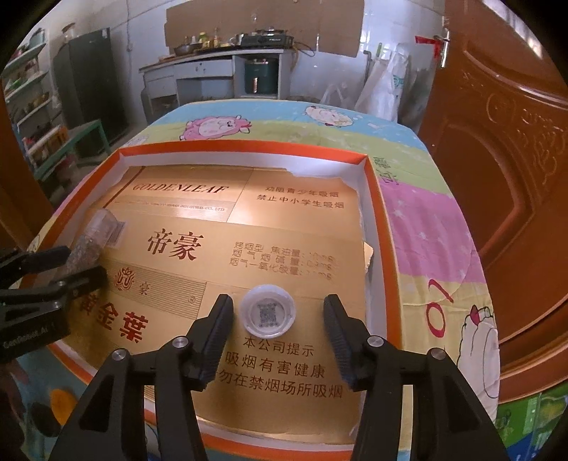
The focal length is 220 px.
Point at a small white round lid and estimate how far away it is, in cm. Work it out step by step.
Pixel: (267, 309)
Endpoints: (239, 311), (295, 311)
Size in pixels = 295 - 239 = 56 px
Actual size ≈ 3.0 cm
Depth = focal length · actual size / size in pixels = 220 · 3.0 / 56 = 11.8 cm
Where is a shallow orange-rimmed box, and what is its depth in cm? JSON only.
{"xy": [310, 160], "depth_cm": 19.9}
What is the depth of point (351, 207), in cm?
17.8
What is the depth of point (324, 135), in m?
0.28
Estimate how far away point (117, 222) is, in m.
0.16
